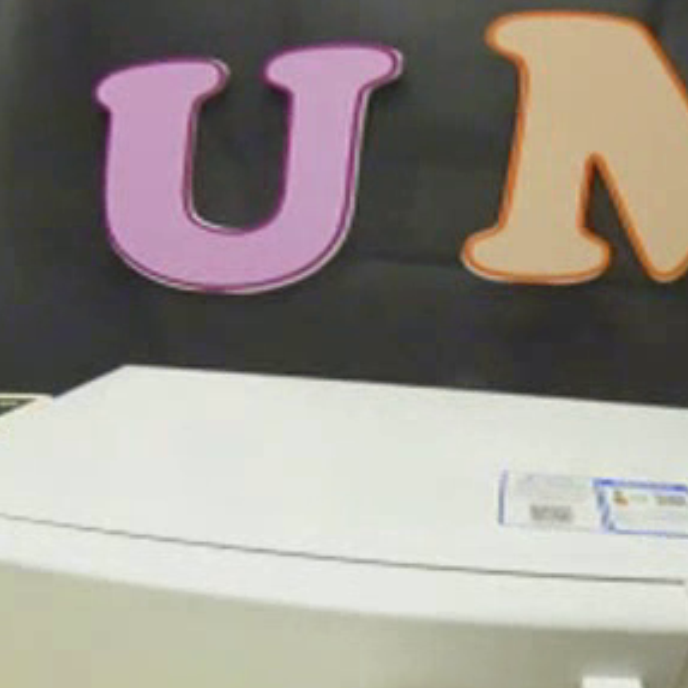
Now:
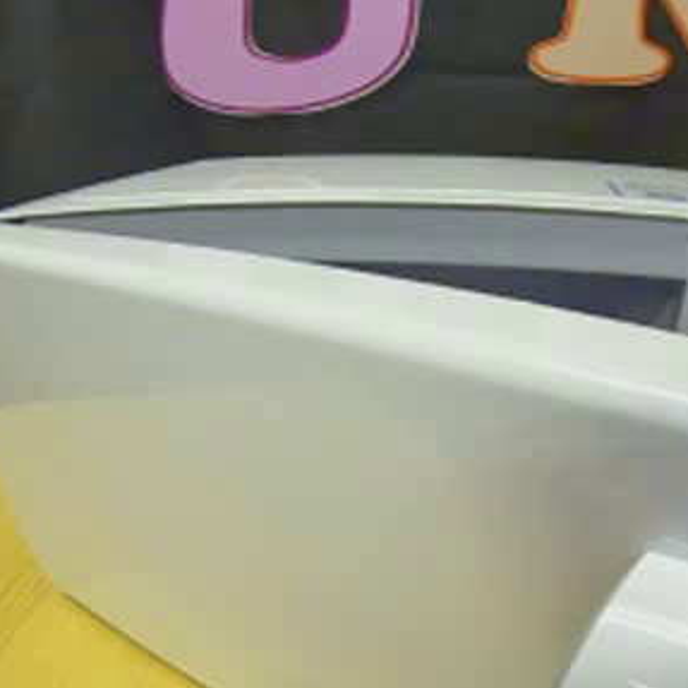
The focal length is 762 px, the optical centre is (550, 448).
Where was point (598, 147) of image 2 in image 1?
[529, 354]
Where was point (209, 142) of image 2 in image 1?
[149, 321]
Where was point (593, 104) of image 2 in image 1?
[530, 300]
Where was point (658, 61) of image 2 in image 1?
[596, 255]
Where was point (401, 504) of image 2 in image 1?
out of view
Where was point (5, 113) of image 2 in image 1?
out of view
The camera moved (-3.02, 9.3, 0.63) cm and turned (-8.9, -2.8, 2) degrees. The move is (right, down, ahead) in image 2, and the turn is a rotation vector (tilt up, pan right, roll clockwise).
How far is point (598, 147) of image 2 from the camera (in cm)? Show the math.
Match in image 1: (529, 354)
Lens distortion: too large to triangulate
Depth by eye: about 61.0 cm
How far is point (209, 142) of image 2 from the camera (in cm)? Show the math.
Match in image 1: (149, 321)
Lens distortion: too large to triangulate
Depth by eye: about 63.1 cm
